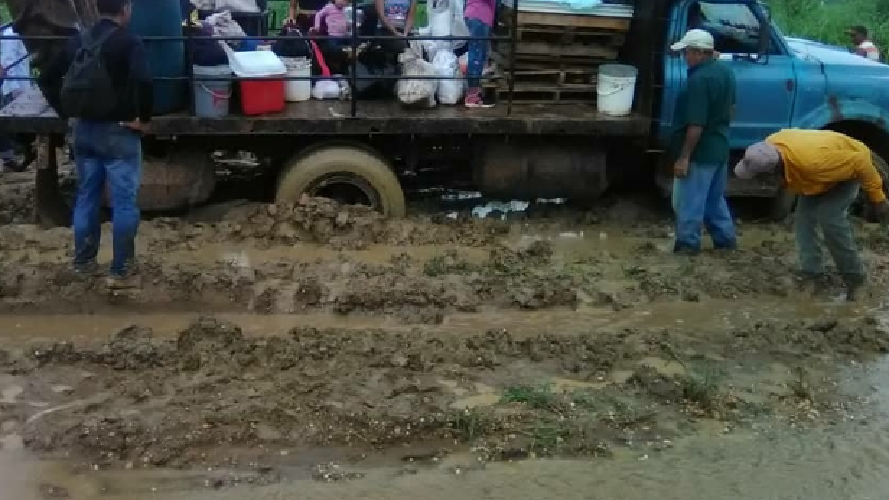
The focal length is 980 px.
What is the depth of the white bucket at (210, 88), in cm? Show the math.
Edges: (212, 66), (212, 118)
Physical span ~ 38.5 cm
Apparent span = 118 - 66 = 52 px
Distance = focal length * physical span / apparent span = 980 * 38.5 / 52 = 725.6 cm
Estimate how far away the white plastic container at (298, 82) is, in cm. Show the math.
Edges: (296, 56), (297, 102)
Physical span ~ 35.9 cm
Apparent span = sqrt((297 - 296)**2 + (102 - 56)**2) = 46 px
Distance = focal length * physical span / apparent span = 980 * 35.9 / 46 = 764.8 cm
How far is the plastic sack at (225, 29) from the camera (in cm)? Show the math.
Edges: (213, 13), (238, 45)
Physical span ~ 32.1 cm
Apparent span = sqrt((238 - 213)**2 + (45 - 13)**2) = 41 px
Distance = focal length * physical span / apparent span = 980 * 32.1 / 41 = 767.3 cm
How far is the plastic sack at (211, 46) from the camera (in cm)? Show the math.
Edges: (204, 21), (204, 66)
Physical span ~ 33.9 cm
Apparent span = 66 - 21 = 45 px
Distance = focal length * physical span / apparent span = 980 * 33.9 / 45 = 738.3 cm
